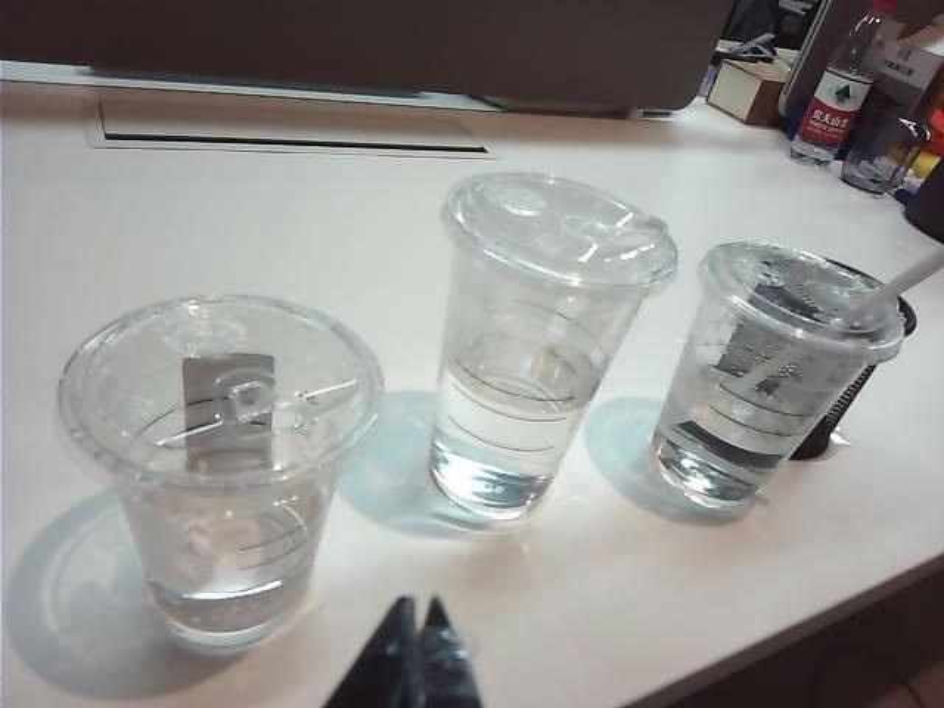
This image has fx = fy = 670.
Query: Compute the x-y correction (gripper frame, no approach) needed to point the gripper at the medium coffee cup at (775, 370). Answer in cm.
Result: The gripper should go 13.8 centimetres right and 7.3 centimetres down.
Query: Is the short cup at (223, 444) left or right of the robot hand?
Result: Left!
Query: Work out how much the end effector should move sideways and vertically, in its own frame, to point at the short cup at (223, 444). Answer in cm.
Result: The sideways and vertical offset from the gripper's axis to the short cup at (223, 444) is 7.3 centimetres left and 4.6 centimetres down.
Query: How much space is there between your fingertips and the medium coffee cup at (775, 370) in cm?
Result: Roughly 25.2 centimetres.
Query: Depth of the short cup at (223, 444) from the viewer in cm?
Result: It's roughly 20.9 centimetres from the lens.
